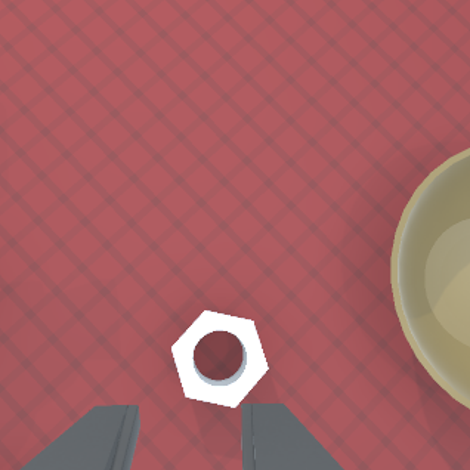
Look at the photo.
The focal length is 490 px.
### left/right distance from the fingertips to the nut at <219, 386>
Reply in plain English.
Looks like 0.3 centimetres right.

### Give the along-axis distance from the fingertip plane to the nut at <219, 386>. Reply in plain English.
9.4 centimetres ahead.

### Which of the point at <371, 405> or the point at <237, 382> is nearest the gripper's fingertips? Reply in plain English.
The point at <237, 382> is nearer.

